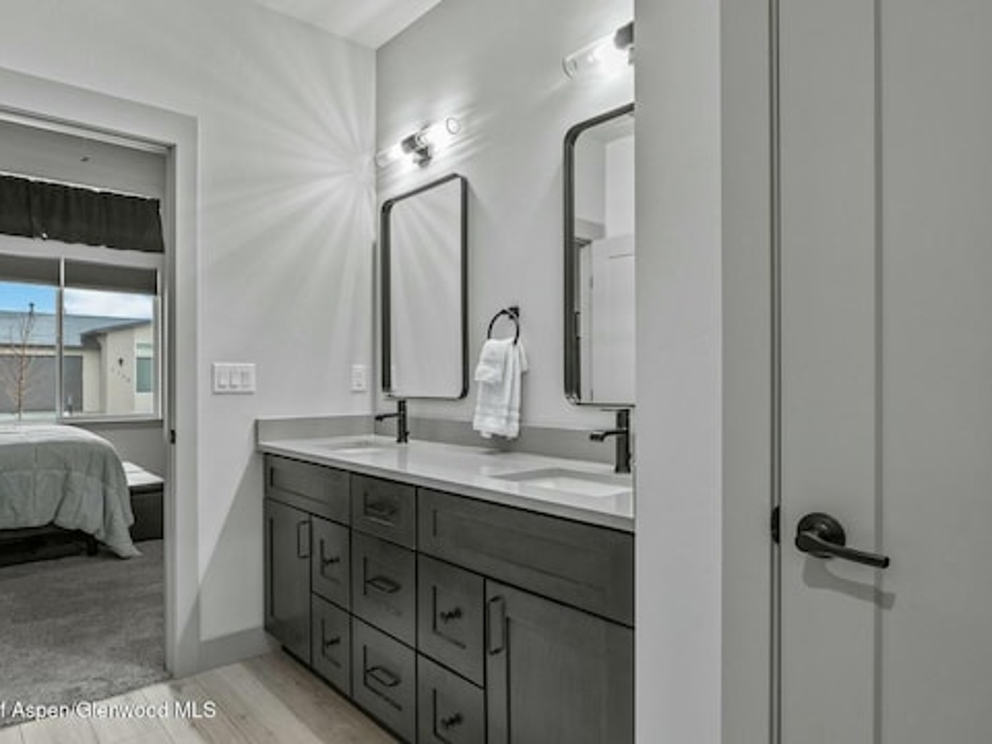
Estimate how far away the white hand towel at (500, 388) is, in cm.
227.7
